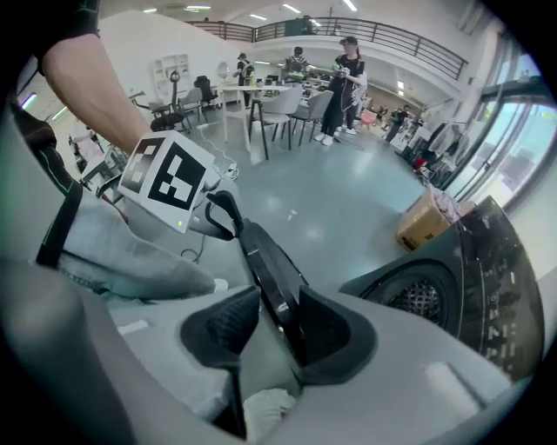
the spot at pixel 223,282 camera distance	691 millimetres
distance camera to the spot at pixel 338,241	952 millimetres
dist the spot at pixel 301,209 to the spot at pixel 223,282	785 millimetres
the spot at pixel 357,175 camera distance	1521 millimetres
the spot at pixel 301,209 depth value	1079 millimetres
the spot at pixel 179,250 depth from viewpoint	778 millimetres
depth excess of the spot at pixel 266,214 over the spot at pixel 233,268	248 millimetres
